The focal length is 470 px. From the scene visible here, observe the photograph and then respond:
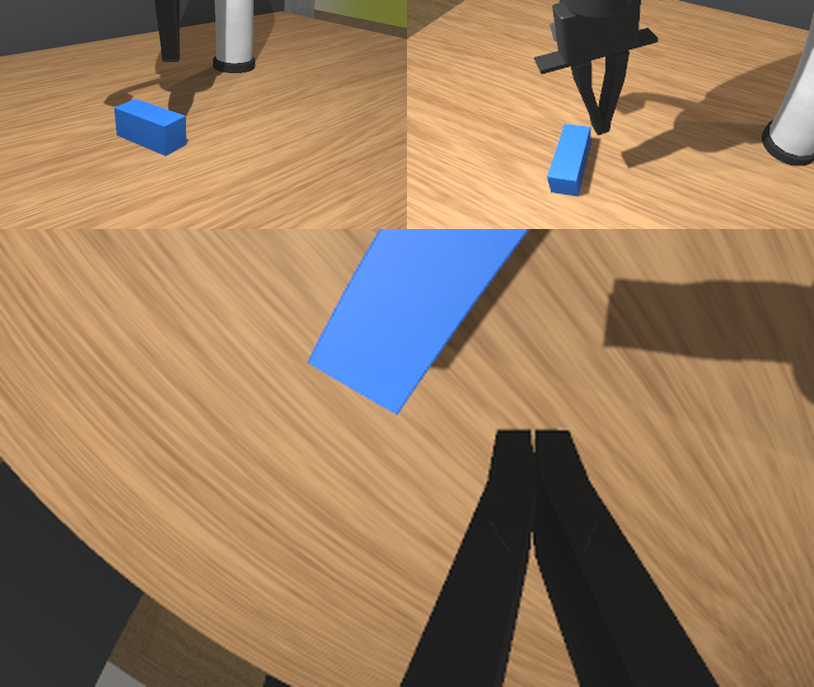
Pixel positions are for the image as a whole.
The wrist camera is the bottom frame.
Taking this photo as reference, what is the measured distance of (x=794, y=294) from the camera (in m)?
0.161

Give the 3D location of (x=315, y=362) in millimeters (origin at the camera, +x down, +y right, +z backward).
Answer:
(-37, -37, -181)

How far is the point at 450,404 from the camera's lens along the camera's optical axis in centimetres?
23.5

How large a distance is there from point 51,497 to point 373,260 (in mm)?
421

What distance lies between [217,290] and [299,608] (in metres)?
0.263

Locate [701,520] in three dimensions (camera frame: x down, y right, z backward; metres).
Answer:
(0.045, 0.187, -0.256)

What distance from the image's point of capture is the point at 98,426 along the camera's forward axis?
0.297 m

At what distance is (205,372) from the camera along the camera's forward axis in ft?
0.819

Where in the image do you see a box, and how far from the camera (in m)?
[423, 271], 0.152 m

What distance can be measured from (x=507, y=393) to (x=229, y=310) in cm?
15.1

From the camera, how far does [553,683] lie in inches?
16.03

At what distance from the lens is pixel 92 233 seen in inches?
8.22

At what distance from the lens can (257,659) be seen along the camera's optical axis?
1.523 feet

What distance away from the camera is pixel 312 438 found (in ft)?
0.864
